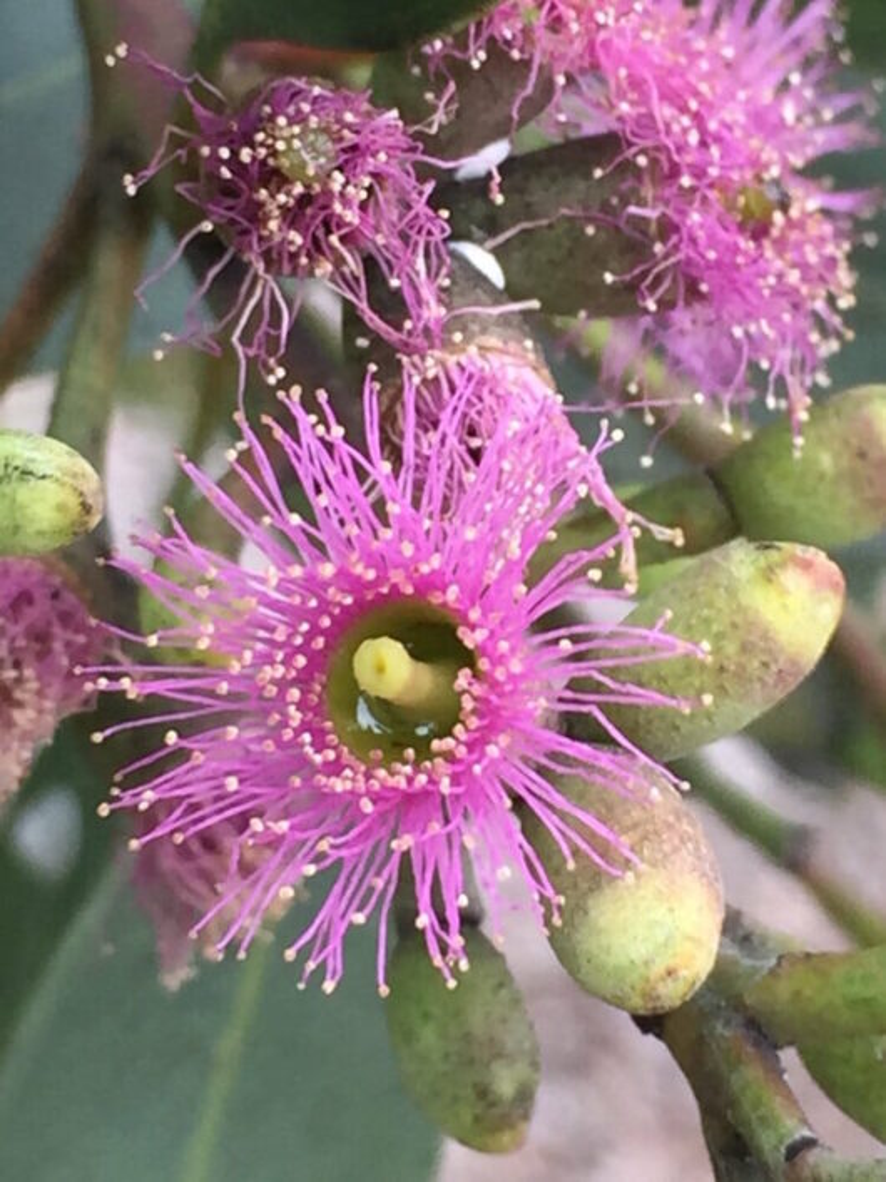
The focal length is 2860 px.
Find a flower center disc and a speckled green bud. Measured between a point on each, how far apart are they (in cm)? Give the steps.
Flower center disc: pixel (415, 697), depth ≈ 13.1 cm
Speckled green bud: pixel (738, 639), depth ≈ 12.4 cm
Difference across the image ≈ 1.4 cm
Depth difference = 13.1 - 12.4 = 0.7 cm
Straight-line distance = √(difference across the image² + depth difference²) = √(1.4² + 0.7²) = 1.6 cm
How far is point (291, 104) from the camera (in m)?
0.14
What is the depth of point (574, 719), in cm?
13.3
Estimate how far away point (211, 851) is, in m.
0.15
